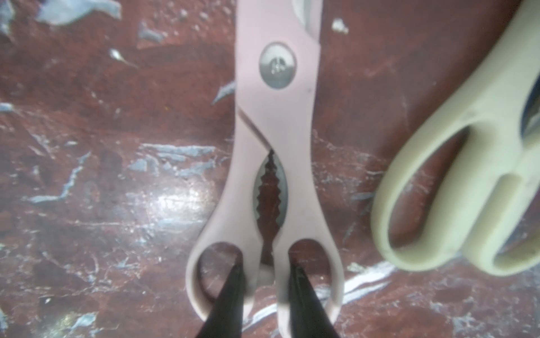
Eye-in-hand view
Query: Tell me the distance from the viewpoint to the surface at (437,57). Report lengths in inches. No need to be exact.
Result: Approximately 3 inches.
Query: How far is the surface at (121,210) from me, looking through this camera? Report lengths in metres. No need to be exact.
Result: Approximately 0.08 metres.
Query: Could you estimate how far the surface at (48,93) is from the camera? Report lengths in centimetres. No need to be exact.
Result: Approximately 7 centimetres.
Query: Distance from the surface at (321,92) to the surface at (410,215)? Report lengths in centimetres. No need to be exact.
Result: Approximately 7 centimetres.
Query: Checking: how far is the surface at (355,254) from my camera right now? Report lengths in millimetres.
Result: Approximately 95 millimetres.
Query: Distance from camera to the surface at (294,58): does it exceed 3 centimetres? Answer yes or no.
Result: Yes.
